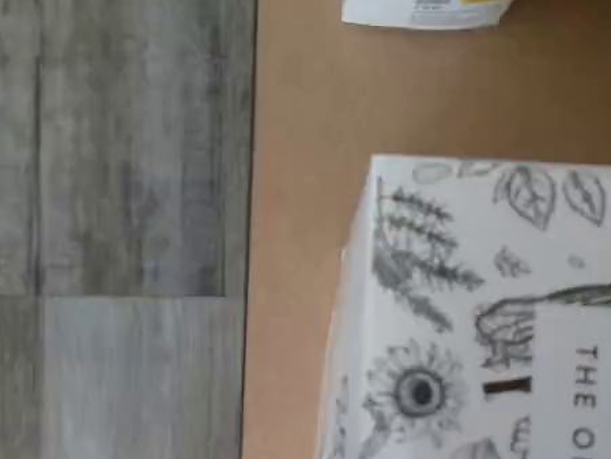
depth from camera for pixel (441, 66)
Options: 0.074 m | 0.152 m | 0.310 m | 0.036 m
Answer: 0.310 m
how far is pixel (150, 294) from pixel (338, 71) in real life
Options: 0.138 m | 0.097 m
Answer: 0.138 m
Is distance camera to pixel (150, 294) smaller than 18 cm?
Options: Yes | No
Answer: No
